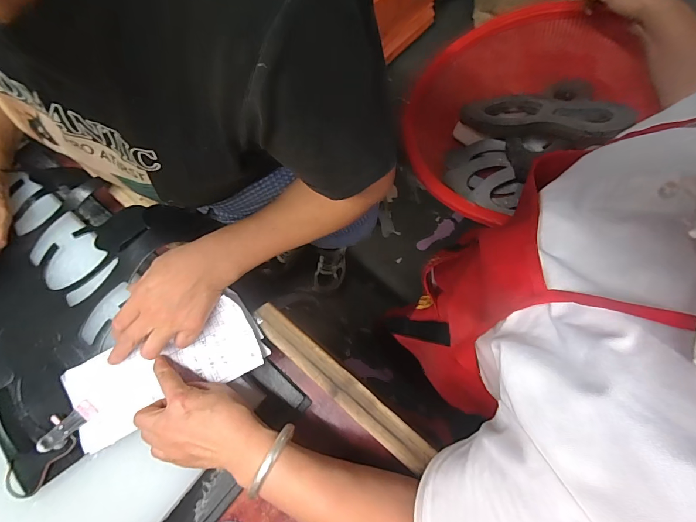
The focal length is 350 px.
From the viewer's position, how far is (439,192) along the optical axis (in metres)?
0.511

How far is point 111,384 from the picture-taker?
38.8 centimetres

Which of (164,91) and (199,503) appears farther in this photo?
(199,503)

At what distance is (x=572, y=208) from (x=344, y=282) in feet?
3.423

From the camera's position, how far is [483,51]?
0.597m

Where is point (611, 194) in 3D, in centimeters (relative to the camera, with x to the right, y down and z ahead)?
(19.0, -4.8, 25.4)

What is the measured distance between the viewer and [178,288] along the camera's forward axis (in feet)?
1.178

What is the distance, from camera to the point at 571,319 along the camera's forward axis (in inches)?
8.25

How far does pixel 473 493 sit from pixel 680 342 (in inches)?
5.65

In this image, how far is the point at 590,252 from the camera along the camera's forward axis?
0.236 m

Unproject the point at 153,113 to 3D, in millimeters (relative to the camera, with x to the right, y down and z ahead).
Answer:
(-135, -103, 245)

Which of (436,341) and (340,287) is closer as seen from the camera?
(436,341)

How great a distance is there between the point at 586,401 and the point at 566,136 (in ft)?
1.511

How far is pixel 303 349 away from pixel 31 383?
30.3 centimetres

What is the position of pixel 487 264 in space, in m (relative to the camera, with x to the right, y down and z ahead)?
(0.120, 0.003, 0.303)

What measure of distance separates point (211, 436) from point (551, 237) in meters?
0.337

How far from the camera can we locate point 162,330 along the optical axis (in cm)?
36.3

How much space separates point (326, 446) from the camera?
0.383m

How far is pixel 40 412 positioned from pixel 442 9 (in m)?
1.949

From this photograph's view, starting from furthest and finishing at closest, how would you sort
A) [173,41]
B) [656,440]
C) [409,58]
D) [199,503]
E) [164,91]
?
[409,58], [199,503], [164,91], [173,41], [656,440]

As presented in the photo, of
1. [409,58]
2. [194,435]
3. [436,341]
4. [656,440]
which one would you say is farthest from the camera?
[409,58]

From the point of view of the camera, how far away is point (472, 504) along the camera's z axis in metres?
0.219

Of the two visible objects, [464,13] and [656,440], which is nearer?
[656,440]
